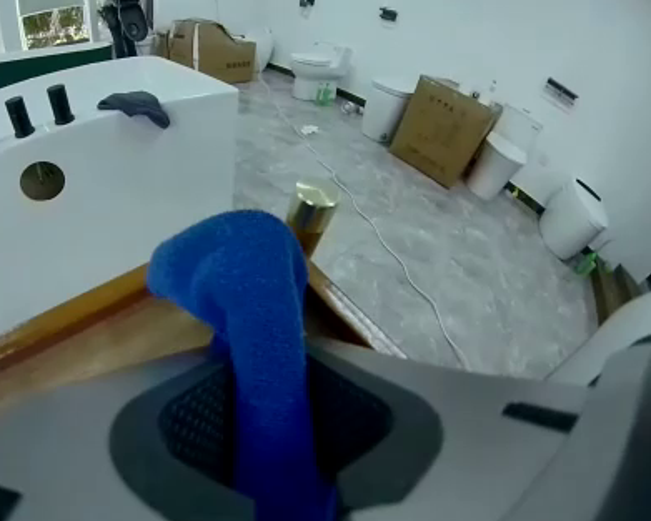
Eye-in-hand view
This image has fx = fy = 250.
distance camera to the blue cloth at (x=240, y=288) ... 0.09 metres
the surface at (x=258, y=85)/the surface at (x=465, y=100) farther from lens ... the surface at (x=258, y=85)
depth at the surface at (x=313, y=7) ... 2.24 metres
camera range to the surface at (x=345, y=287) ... 1.05 metres
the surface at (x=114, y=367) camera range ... 0.10 metres
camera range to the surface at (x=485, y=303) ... 1.23 metres
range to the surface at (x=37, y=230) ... 0.38 metres
